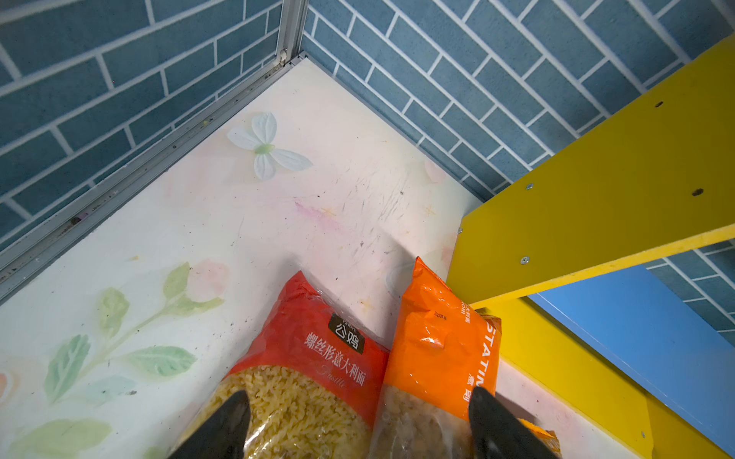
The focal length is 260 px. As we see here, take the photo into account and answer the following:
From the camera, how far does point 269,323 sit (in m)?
0.262

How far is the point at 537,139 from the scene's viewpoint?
1.492ft

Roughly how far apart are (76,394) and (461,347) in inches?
14.34

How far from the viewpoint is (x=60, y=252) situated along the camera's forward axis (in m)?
0.243

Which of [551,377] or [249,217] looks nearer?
[249,217]

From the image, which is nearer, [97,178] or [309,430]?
[309,430]

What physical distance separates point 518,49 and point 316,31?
348 millimetres

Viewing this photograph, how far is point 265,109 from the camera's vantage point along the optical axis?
1.319ft

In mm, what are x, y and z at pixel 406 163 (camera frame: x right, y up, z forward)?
(92, 154, 489)

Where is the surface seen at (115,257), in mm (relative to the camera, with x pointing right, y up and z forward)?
(-242, -6, 258)

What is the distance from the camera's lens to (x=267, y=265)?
0.314 metres

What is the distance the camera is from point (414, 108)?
0.505m

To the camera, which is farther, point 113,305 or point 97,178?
point 97,178

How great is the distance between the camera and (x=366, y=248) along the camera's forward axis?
0.381 m

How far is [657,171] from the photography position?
0.223 metres

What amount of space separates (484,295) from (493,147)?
12.21 inches

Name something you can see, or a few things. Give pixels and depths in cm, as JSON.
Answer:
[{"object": "orange bag", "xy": [437, 337], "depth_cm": 29.3}, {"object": "red bag", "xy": [318, 358], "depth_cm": 25.0}]

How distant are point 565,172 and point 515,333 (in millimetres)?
248
